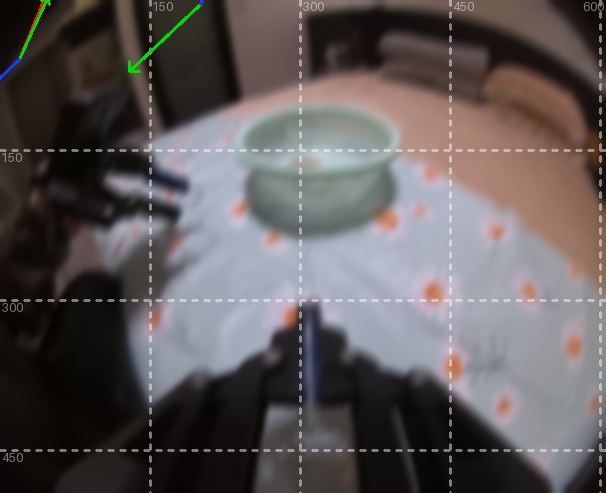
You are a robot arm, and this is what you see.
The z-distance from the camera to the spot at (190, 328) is 20 cm.
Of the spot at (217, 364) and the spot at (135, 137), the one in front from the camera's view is the spot at (217, 364).
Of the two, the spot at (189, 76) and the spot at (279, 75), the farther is the spot at (279, 75).
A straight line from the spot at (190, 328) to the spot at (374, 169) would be 24 cm long.
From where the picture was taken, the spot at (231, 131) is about 51 cm away.
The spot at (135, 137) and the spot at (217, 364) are 157 cm apart.
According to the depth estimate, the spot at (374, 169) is 21 cm from the camera.
